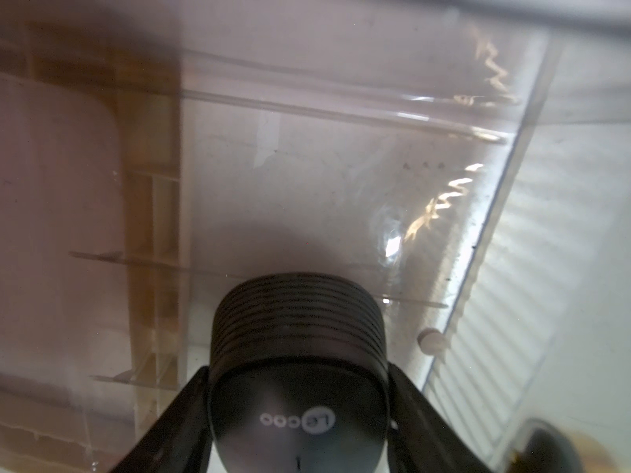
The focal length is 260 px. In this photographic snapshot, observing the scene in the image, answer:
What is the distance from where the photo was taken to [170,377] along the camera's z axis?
126 millimetres

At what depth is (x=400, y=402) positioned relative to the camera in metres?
0.074

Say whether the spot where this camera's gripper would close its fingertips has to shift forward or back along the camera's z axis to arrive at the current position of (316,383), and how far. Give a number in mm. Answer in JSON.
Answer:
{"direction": "back", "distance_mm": 26}

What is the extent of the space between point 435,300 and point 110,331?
146mm

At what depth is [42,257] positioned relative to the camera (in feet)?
0.346

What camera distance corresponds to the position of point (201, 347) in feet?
0.395

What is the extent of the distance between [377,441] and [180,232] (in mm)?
95

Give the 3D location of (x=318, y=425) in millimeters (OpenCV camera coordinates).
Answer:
(0, 48, 73)

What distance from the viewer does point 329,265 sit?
10.6 cm

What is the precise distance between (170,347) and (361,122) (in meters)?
0.123

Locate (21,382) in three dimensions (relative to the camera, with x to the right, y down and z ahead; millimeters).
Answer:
(-157, 73, 130)

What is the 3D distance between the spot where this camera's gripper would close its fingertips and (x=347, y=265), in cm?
4.4

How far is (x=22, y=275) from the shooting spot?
10.9cm

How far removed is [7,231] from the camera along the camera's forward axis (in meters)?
0.102

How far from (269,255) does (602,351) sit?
0.460ft

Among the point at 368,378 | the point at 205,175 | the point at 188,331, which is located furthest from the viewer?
the point at 188,331

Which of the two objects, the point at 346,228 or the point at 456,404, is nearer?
the point at 346,228

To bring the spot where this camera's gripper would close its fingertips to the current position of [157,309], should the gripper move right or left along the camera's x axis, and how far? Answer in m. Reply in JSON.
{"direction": "left", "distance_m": 0.064}

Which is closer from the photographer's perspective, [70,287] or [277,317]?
[277,317]

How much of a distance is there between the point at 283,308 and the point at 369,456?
0.048 metres

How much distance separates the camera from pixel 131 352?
0.122m

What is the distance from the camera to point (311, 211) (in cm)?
9.9

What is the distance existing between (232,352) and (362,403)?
3.8cm

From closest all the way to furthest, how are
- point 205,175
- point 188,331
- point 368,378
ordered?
1. point 368,378
2. point 205,175
3. point 188,331

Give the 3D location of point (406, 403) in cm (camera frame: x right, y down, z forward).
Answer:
(2.3, 4.1, 7.2)

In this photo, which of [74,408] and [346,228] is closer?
[346,228]

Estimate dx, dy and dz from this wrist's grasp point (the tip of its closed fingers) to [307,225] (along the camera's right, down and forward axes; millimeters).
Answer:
(4, -53, 5)
